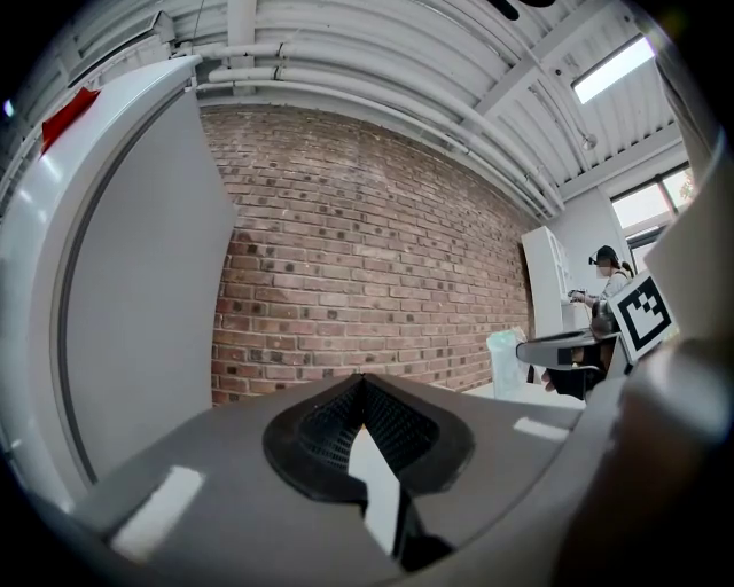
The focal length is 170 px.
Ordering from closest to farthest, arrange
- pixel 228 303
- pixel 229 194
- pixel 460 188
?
pixel 228 303 < pixel 229 194 < pixel 460 188

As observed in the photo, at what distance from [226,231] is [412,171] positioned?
1.15 m

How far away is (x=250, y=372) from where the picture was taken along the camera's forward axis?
548mm

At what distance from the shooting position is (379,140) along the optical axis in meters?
1.01

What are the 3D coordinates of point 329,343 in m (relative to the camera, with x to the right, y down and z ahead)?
(-0.140, 0.204, 0.667)

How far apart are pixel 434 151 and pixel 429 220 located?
0.85 meters

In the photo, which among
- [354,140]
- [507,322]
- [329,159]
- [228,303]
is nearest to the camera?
[228,303]

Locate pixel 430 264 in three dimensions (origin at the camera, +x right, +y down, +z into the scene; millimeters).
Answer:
(360, -154, 915)

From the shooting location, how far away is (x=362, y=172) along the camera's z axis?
2.901 ft

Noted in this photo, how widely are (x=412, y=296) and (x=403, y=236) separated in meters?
0.32

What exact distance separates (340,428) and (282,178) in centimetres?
98.1

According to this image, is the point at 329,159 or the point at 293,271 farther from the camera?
the point at 329,159

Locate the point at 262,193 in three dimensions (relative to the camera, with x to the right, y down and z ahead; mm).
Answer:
(-477, -460, 673)

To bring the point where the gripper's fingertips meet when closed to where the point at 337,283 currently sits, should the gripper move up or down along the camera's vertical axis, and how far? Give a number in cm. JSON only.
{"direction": "up", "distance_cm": 8.9}

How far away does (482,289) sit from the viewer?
1.05 m

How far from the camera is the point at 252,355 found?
0.56 metres

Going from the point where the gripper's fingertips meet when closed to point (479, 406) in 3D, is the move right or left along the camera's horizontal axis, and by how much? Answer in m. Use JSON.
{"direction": "right", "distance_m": 0.043}

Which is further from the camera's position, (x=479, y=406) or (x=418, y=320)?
(x=418, y=320)

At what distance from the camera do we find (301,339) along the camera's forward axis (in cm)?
63.3

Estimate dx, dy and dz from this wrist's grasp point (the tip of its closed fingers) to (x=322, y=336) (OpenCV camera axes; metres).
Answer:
(-0.174, 0.122, 0.553)

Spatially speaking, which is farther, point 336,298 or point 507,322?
point 507,322

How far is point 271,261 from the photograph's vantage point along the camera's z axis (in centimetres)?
64.4

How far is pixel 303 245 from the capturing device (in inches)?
27.51

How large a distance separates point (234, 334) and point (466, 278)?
1.23 m

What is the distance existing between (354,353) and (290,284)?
0.38m

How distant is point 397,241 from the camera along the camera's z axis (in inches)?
34.09

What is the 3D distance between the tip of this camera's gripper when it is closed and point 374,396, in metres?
0.02
